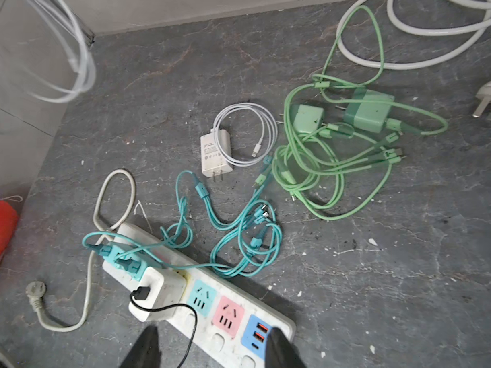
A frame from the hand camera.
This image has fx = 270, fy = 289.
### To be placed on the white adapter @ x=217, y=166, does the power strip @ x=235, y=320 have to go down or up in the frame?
up

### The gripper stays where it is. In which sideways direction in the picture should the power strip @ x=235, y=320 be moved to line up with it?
left

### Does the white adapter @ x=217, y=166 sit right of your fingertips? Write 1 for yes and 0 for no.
1

